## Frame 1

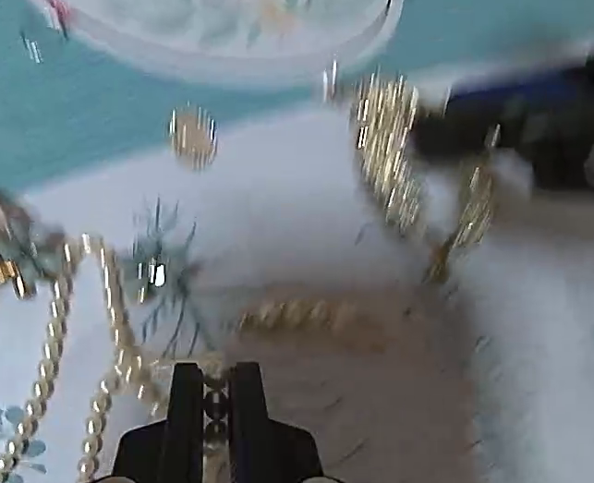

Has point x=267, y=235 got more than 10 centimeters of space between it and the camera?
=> yes
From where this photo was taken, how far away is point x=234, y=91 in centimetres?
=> 21.1 centimeters
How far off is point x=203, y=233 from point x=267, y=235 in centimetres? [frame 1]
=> 2.3 centimeters
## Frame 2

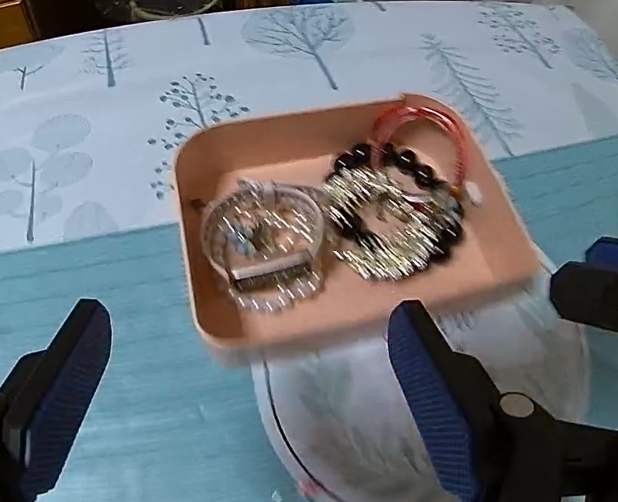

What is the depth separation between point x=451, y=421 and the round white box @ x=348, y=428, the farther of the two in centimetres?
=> 14.8 centimeters
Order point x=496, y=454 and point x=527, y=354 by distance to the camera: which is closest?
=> point x=496, y=454
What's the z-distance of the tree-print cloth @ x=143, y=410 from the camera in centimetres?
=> 22.5 centimeters
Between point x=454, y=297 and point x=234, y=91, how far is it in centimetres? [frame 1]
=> 11.7 centimeters
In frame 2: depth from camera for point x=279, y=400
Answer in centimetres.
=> 23.7 centimeters
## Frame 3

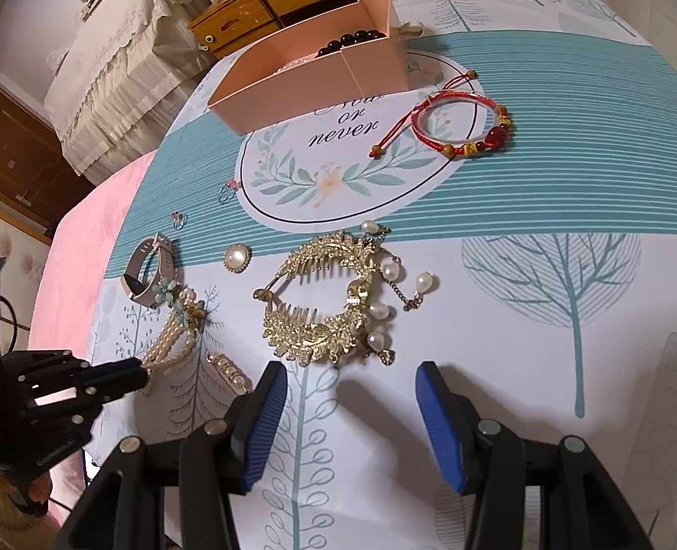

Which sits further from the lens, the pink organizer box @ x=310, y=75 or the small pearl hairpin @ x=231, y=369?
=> the pink organizer box
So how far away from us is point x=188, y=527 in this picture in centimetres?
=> 4.0 centimeters
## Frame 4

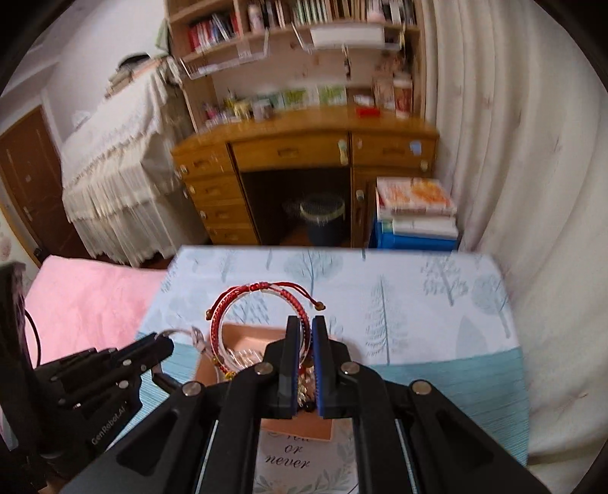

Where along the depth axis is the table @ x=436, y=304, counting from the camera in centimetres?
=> 31.5 centimeters
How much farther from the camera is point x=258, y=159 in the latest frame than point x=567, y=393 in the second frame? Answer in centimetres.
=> 65.8 centimeters
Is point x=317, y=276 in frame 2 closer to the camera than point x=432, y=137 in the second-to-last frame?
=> no
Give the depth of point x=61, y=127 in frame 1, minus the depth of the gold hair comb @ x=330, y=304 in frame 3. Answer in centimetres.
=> 2.4 centimeters
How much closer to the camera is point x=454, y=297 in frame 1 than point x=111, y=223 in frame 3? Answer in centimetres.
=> 47.0 centimeters
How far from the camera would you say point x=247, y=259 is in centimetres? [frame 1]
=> 19.0 centimeters
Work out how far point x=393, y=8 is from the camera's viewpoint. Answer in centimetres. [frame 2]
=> 40.9 centimeters
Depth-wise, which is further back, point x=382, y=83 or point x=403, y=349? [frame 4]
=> point x=382, y=83
